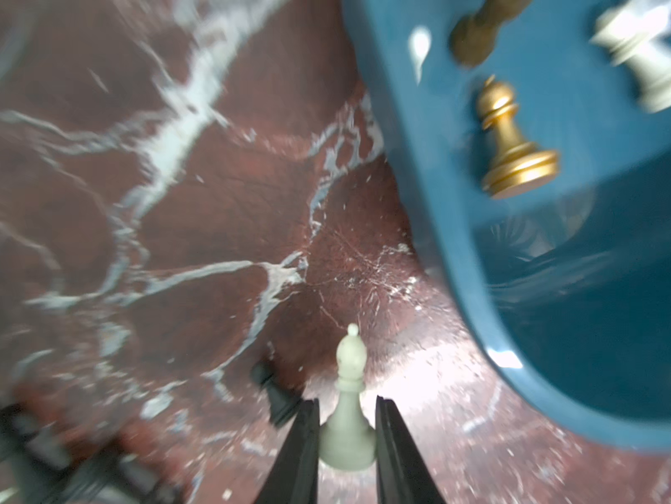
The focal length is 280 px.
the bishop at (347,393) distance from viewpoint - 9 centimeters
measured distance pixel (45,155) to the bishop at (347,393) - 14 centimeters
camera-to-pixel (243,159) distance - 12 centimeters
pixel (141,242) camera depth - 12 centimeters
estimated 3D distance, pixel (243,159) to pixel (588,276) - 15 centimeters
pixel (557,231) distance to camera - 12 centimeters
depth at pixel (588,276) - 12 centimeters
